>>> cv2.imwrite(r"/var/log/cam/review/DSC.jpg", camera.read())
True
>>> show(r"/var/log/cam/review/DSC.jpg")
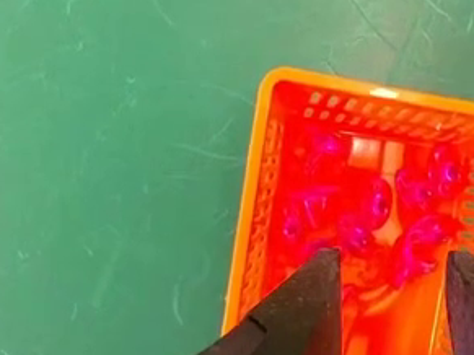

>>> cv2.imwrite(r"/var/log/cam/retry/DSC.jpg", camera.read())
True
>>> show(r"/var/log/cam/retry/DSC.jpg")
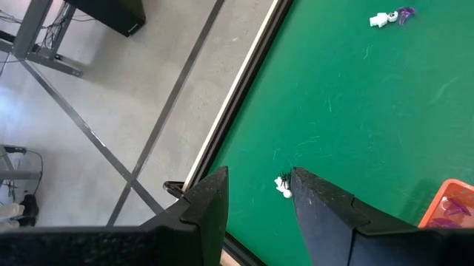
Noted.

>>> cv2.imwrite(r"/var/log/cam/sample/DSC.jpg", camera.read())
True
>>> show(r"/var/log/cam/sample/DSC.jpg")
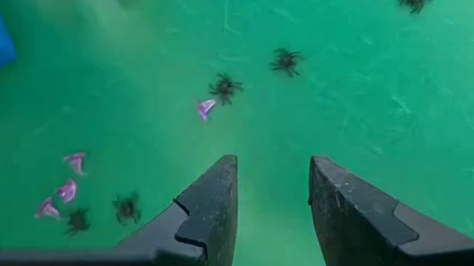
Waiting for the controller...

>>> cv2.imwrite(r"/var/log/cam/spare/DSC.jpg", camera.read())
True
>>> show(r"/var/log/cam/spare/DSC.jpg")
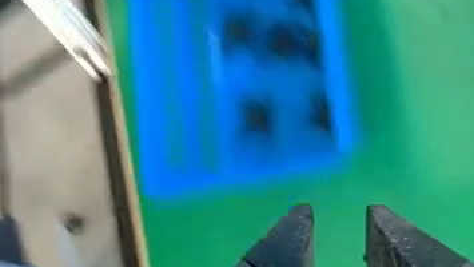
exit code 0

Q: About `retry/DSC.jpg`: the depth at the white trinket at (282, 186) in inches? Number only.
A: 15.0
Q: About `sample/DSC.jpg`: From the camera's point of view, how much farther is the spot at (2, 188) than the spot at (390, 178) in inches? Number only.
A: 2.5
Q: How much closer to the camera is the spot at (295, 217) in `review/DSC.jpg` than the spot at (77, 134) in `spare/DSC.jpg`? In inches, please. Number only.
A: 58.8
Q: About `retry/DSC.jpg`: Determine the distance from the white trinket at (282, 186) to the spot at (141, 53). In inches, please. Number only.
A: 79.8
